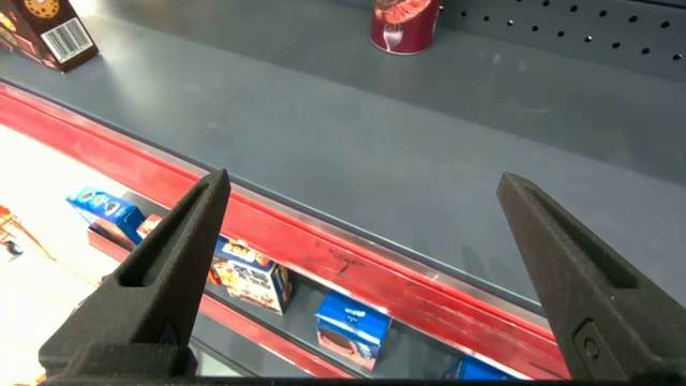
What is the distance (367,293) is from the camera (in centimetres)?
22.9

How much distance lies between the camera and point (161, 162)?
0.873 feet

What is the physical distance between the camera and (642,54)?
1.097 ft

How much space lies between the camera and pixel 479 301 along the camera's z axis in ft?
0.658

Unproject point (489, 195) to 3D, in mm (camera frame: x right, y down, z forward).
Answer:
(104, 1, 253)

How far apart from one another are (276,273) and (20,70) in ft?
1.135

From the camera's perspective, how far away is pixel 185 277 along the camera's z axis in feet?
0.286

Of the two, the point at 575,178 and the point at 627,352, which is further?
the point at 575,178

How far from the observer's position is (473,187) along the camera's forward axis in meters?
0.258

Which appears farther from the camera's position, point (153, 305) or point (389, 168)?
point (389, 168)

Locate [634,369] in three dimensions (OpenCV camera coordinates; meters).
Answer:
(0.054, 0.033, 0.066)

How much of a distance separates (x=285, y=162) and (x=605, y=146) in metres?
0.259

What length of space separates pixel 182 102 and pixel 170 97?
15 mm

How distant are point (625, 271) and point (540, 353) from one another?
0.142 m

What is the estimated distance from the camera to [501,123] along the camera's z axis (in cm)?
30.0

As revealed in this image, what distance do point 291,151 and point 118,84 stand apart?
193 millimetres

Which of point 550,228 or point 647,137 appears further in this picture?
point 647,137

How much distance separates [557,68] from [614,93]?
0.055 metres

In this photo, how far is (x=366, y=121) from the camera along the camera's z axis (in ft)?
0.985

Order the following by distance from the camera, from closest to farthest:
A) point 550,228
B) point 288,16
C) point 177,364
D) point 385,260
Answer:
point 177,364 → point 550,228 → point 385,260 → point 288,16

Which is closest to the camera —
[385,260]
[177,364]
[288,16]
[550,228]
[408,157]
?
[177,364]

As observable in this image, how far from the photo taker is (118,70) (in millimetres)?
344

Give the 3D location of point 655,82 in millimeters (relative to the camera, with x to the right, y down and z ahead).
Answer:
(298, -108, 336)
